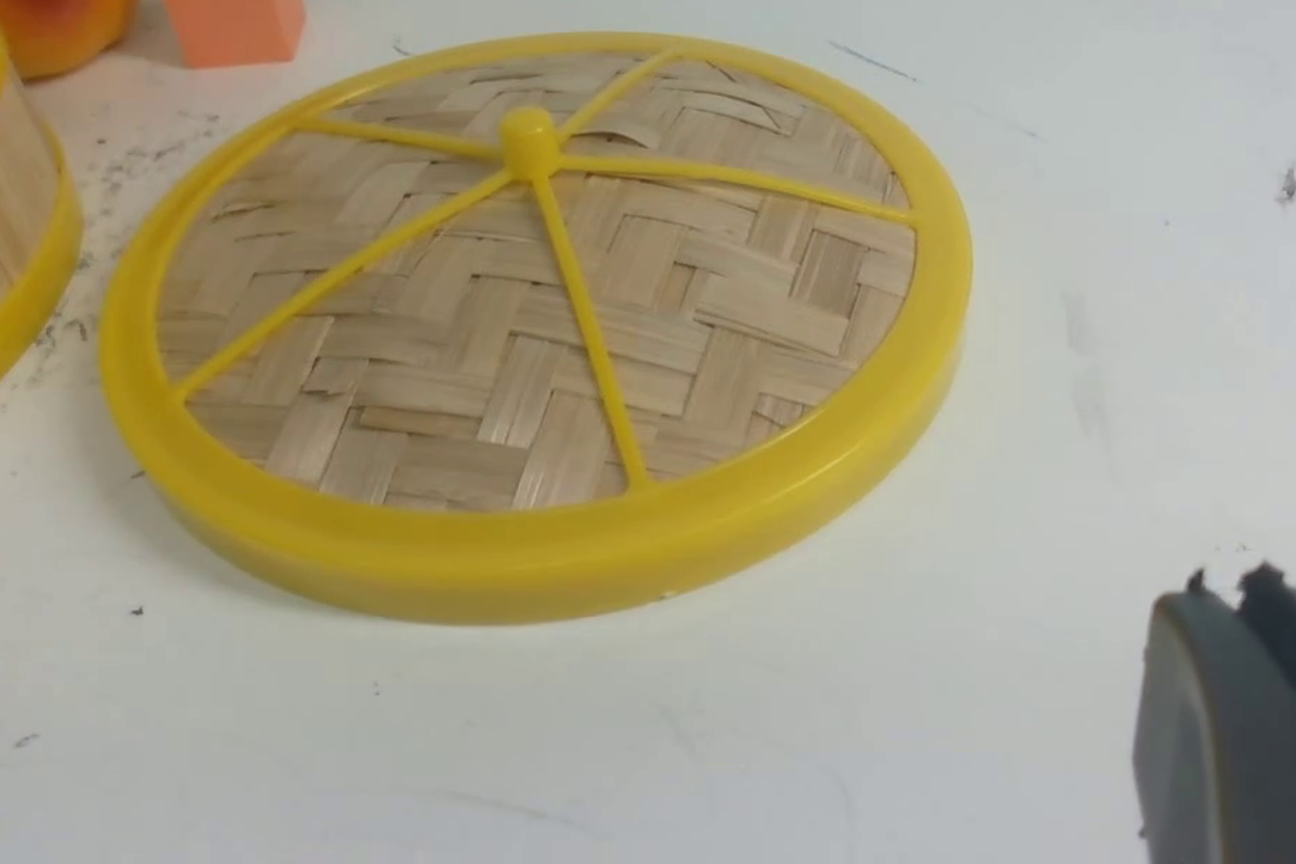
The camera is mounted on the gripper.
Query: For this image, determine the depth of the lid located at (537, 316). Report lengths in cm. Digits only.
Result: 30
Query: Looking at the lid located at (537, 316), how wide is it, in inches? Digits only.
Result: 8
